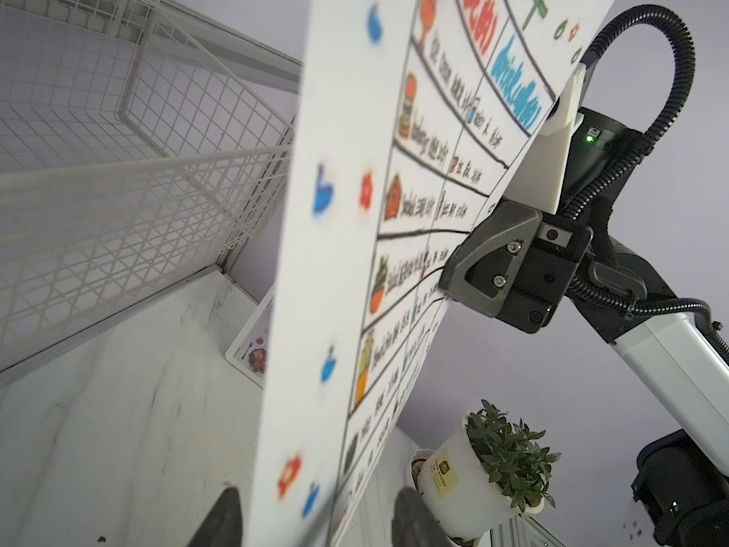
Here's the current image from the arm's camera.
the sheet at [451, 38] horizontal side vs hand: right
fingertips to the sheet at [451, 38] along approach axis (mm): 24
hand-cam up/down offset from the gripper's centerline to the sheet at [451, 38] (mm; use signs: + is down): -95
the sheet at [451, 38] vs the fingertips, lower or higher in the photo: higher
